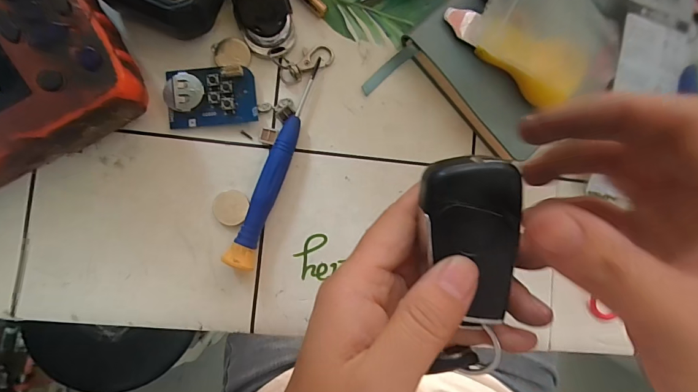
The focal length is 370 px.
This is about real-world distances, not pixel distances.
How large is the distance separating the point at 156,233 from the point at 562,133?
197 mm

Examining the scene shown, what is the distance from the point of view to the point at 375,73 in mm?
221

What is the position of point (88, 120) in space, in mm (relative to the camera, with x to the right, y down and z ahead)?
(-121, -35, 172)

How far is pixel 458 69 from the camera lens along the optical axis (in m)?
0.211

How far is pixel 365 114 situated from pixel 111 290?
169 millimetres

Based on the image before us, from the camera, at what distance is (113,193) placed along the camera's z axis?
7.84 inches

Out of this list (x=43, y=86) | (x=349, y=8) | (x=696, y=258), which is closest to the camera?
(x=696, y=258)

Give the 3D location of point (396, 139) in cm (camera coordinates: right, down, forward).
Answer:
(2.8, -3.3, 21.9)

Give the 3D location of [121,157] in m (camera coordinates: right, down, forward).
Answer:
(-0.124, -0.021, 0.202)

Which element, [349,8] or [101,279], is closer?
[101,279]

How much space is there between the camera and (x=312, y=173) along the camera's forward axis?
21.4cm

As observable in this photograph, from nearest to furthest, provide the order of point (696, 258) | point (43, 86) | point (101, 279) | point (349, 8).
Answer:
point (696, 258) < point (43, 86) < point (101, 279) < point (349, 8)

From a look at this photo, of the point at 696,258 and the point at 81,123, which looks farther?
the point at 81,123

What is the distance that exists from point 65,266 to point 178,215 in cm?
6.1

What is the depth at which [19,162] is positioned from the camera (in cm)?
17.3

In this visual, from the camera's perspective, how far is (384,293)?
13.3 cm

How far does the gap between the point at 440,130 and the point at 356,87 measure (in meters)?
0.056

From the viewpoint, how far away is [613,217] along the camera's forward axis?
158 mm

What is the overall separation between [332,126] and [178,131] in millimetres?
85

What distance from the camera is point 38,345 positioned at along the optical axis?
635mm

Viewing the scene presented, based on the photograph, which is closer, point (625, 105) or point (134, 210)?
point (625, 105)

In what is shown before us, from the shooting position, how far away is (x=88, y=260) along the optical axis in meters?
0.196
